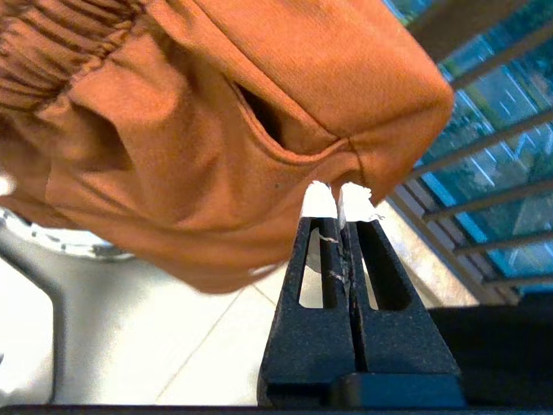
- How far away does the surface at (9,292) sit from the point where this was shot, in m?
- 0.562 meters
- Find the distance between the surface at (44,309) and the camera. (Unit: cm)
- 53.8 centimeters
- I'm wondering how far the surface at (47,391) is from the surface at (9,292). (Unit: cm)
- 16.0 centimeters
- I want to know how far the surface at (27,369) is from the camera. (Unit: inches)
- 19.7 inches
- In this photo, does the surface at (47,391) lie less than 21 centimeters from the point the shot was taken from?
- No
